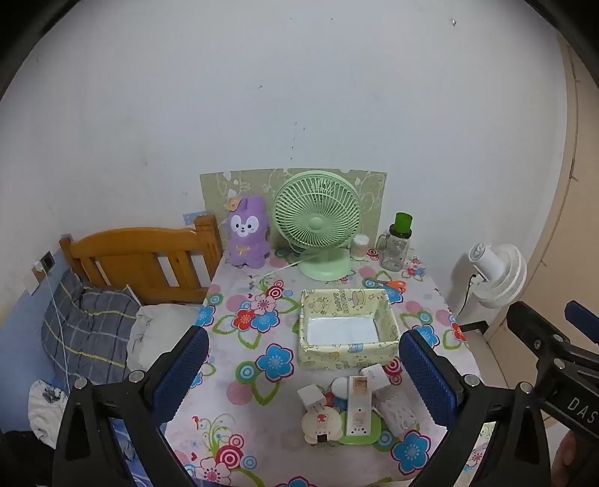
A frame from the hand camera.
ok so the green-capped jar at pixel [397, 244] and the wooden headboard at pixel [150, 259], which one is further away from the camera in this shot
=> The wooden headboard
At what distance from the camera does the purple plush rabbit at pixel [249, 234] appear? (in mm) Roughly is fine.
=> 669 mm
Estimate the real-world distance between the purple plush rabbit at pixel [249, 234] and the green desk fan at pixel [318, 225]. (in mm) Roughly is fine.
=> 245 mm
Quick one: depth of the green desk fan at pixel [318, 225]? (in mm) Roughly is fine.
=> 519 mm
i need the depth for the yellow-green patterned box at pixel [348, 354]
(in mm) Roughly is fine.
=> 398 mm
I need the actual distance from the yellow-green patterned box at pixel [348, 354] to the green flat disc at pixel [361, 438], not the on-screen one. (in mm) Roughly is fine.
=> 171 mm
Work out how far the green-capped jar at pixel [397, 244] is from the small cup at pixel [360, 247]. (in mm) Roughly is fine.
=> 125 mm
